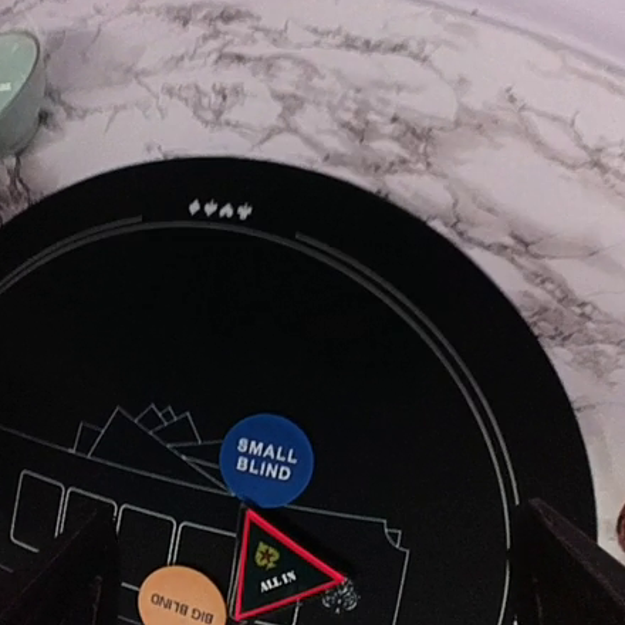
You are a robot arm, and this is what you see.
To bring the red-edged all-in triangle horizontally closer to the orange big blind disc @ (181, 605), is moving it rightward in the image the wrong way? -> Yes.
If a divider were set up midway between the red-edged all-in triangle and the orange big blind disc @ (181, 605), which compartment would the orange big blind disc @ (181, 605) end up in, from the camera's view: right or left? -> Left.
